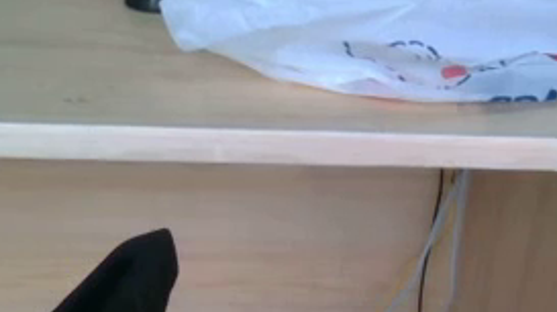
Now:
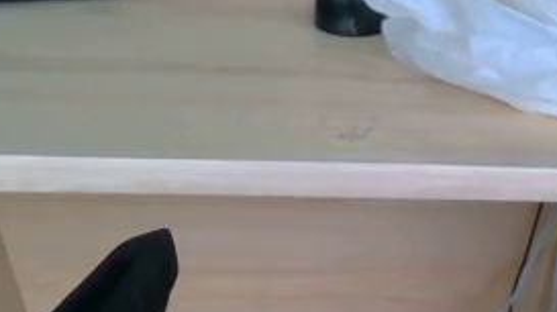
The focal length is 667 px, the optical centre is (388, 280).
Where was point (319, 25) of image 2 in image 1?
[127, 2]
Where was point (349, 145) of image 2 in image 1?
[74, 109]
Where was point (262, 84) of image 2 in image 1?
[30, 55]
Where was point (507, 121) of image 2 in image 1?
[253, 88]
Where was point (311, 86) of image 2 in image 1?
[79, 57]
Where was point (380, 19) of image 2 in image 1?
out of view
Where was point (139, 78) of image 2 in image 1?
out of view
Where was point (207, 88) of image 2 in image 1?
out of view
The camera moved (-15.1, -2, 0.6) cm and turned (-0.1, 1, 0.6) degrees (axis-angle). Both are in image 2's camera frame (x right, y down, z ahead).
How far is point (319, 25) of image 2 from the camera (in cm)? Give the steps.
Match in image 1: (127, 2)
Lens distortion: small
Without the rotation = (127, 2) rotated by (0.1, -1, -0.6) degrees = (110, 1)
Shift in x = 110 − 319 = -209 px
Pixels from centre = 110 − 388 = -278 px
Depth = (focal length × move right − pixels from centre × move ahead) ÷ shift = (667 × (-15.1) − (-278) × 0.6) ÷ (-209) = (-10071.7 − (-166.8)) ÷ (-209) = -9904.9 ÷ (-209) = 47.4 cm
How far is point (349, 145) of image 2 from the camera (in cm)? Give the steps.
Match in image 1: (74, 109)
Lens distortion: small
Without the rotation = (74, 109) rotated by (0.1, -1, -0.6) degrees = (58, 110)
Shift in x = 58 − 349 = -291 px
Pixels from centre = 58 − 388 = -330 px
Depth = (focal length × move right − pixels from centre × move ahead) ÷ shift = (667 × (-15.1) − (-330) × 0.6) ÷ (-291) = (-10071.7 − (-198)) ÷ (-291) = -9873.7 ÷ (-291) = 33.9 cm
